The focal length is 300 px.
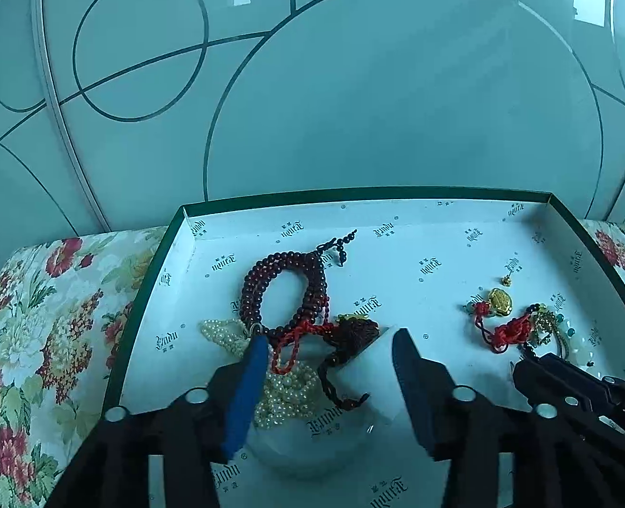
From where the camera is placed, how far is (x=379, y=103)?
0.22m

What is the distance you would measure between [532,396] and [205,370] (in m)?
0.17

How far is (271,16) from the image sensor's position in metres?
0.17

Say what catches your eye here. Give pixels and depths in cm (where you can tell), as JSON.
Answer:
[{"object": "brown tassel", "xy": [356, 335], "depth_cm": 14.5}, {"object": "floral cushion", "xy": [40, 352]}, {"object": "pearl string", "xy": [286, 393]}]

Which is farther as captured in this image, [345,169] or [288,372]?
[345,169]

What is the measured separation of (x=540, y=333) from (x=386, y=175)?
0.632ft

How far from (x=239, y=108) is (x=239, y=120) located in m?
0.01

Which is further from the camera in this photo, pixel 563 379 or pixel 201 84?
pixel 201 84

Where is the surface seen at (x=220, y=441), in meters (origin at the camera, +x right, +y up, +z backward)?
(-0.025, -0.048, -0.063)

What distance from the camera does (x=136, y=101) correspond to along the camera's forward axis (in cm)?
20.9

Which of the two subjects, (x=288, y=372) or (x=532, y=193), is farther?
(x=532, y=193)

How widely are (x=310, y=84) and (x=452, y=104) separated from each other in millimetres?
124

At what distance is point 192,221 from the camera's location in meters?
0.22

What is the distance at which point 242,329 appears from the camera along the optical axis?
0.16 meters

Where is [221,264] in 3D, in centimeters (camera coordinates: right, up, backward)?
(-6.8, -0.7, -21.1)

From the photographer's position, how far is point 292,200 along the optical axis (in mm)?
214

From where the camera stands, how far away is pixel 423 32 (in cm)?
17.3

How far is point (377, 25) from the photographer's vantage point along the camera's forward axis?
0.17 metres
